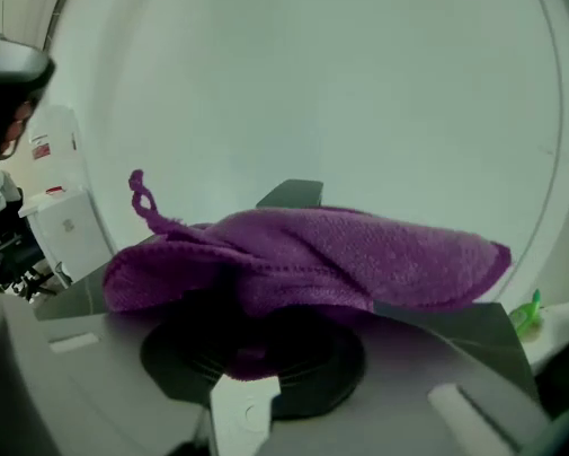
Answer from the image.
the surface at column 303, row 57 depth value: 0.145 metres
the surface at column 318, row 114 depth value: 0.179 metres
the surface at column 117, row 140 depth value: 0.285 metres
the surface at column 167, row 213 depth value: 0.341 metres
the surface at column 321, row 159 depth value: 0.208 metres
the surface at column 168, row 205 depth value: 0.328 metres
